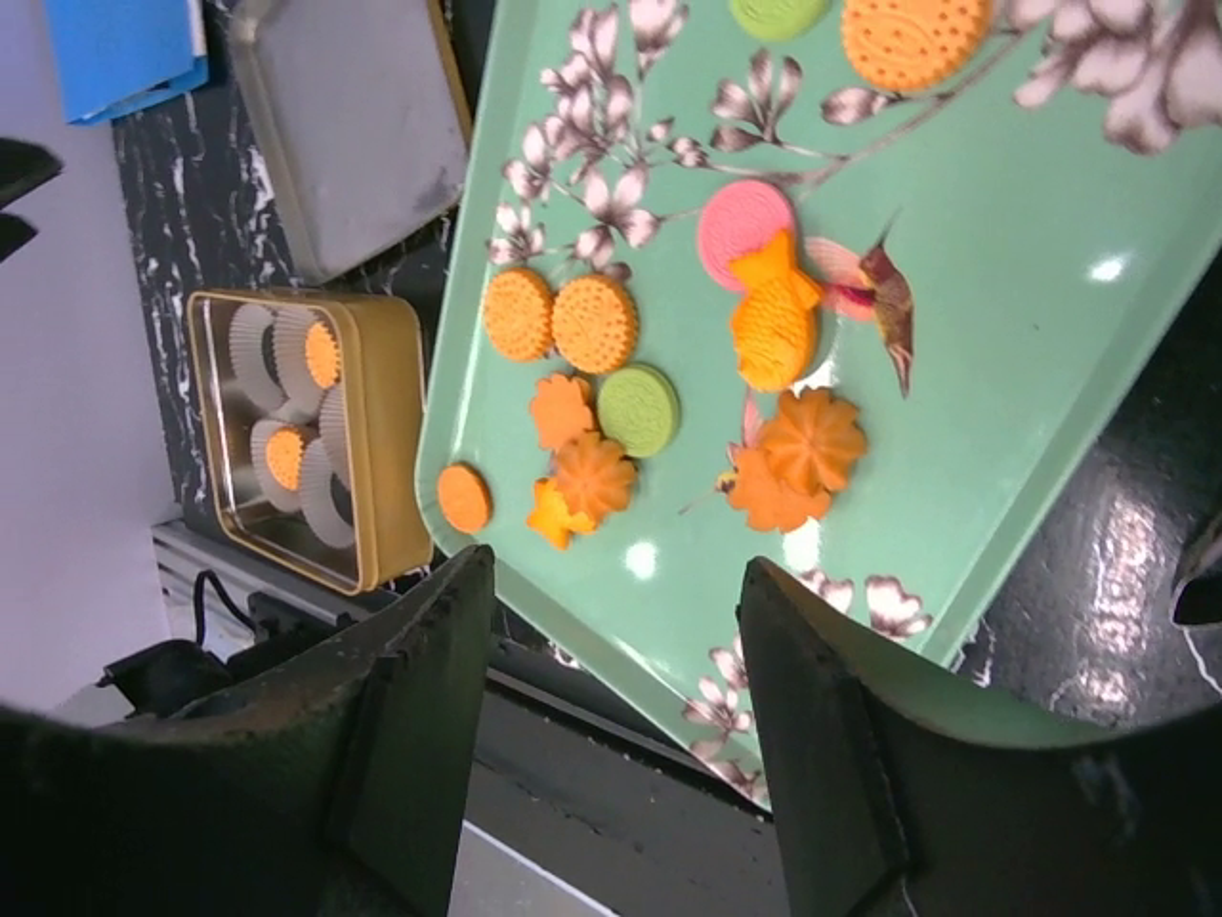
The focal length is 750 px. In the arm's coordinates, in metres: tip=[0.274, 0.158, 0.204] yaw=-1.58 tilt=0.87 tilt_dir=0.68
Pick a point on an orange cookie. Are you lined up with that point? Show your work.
Orange cookie: at (516, 297)
Spot straight below the gripper: (901, 422)
Error right in the image ≈ -0.193 m
Error up in the image ≈ 0.047 m
Image right, in the arm's axes = (cos(yaw), sin(yaw)) = (cos(-1.58), sin(-1.58)) = (-0.009, -1.000)
Image up, in the arm's axes = (-sin(yaw), cos(yaw)) = (1.000, -0.009)
Move = error right * image right + error up * image up = -0.193 * (-0.009, -1.000) + 0.047 * (1.000, -0.009) = (0.049, 0.193) m
Target = tip + move = (0.274, 0.158) + (0.049, 0.193) = (0.323, 0.351) m
Distance to move = sqrt(0.049^2 + 0.193^2) = 0.199 m
Lined up (within 0.02 m)? 0.199 >= 0.02, so no
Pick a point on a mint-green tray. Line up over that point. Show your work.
Mint-green tray: at (1051, 182)
Spot straight below the gripper: (901, 422)
Error right in the image ≈ 0.043 m
Error up in the image ≈ 0.085 m
Image right, in the arm's axes = (cos(yaw), sin(yaw)) = (cos(-1.58), sin(-1.58)) = (-0.009, -1.000)
Image up, in the arm's axes = (-sin(yaw), cos(yaw)) = (1.000, -0.009)
Move = error right * image right + error up * image up = 0.043 * (-0.009, -1.000) + 0.085 * (1.000, -0.009) = (0.085, -0.044) m
Target = tip + move = (0.274, 0.158) + (0.085, -0.044) = (0.359, 0.114) m
Distance to move = sqrt(0.085^2 + (-0.044)^2) = 0.096 m
Already lined up (within 0.02 m)? 0.096 >= 0.02, so no
